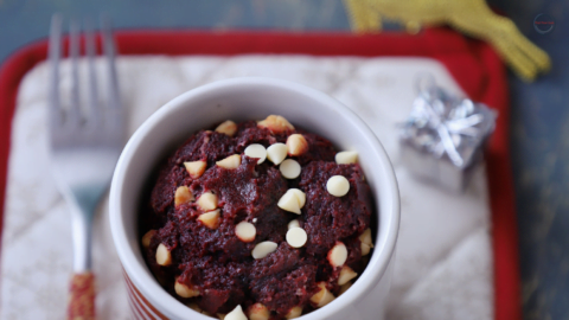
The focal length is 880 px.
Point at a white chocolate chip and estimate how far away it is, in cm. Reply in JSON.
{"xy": [275, 123], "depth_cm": 24.8}
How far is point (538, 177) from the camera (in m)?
0.330
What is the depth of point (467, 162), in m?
0.302
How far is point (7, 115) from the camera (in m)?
0.318
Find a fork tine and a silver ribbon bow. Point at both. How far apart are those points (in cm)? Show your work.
Fork tine: pixel (55, 69), depth ~ 31.0 cm
Silver ribbon bow: pixel (447, 123), depth ~ 30.9 cm
Difference in the image plane ~ 13.9 cm
Depth difference = 31.0 - 30.9 = 0.1 cm
Distance = sqrt(difference in the image plane**2 + depth difference**2) = sqrt(13.9**2 + 0.1**2) = 13.9 cm
